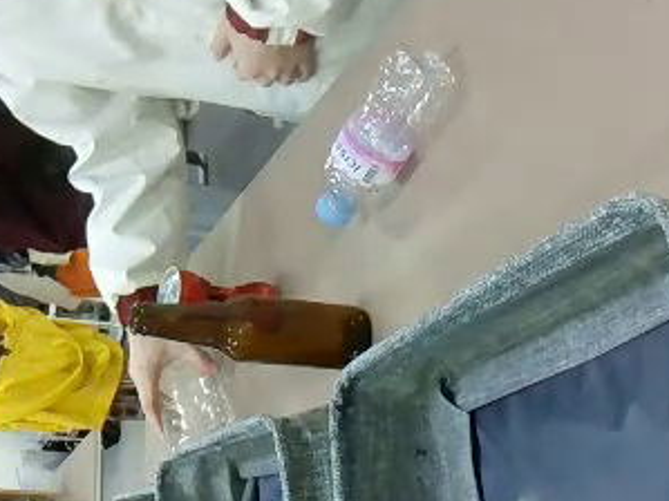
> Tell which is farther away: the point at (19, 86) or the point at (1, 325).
point at (1, 325)
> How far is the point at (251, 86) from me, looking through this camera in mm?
863
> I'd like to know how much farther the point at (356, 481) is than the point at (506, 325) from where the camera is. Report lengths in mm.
65
